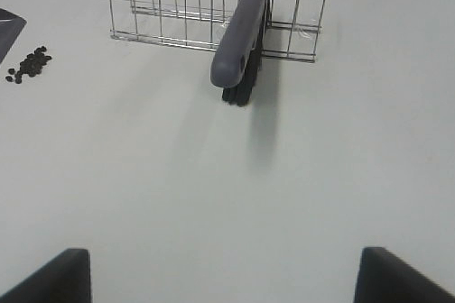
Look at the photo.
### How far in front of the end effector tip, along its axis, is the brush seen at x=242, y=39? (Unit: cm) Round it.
35

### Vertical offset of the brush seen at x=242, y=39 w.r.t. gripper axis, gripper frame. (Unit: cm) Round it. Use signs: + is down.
-3

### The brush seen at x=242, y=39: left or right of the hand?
right

